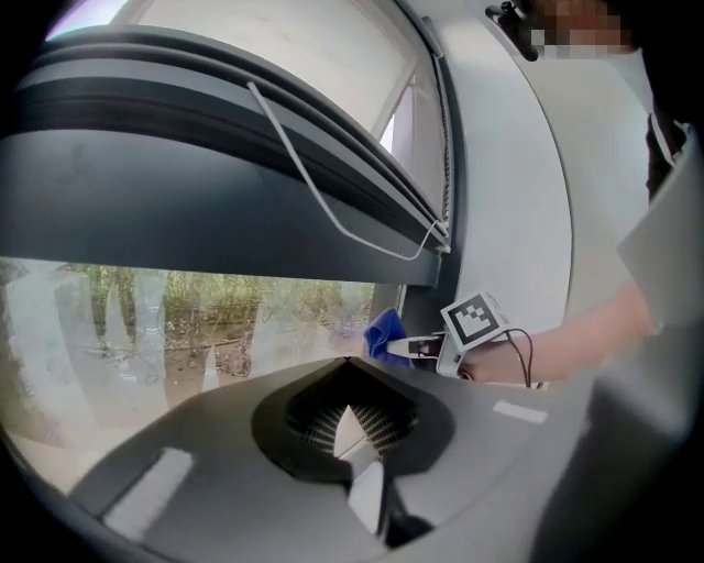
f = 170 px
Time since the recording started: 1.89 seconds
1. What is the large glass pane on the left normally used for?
It is normally used to let in light and let people see outside.
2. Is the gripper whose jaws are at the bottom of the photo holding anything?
No, nothing can be seen held between its jaws.
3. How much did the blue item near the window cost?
The photo can't tell us what it cost.
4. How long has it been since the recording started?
It has been 1.89 seconds since the recording started.
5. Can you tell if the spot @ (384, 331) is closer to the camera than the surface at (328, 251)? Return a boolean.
false
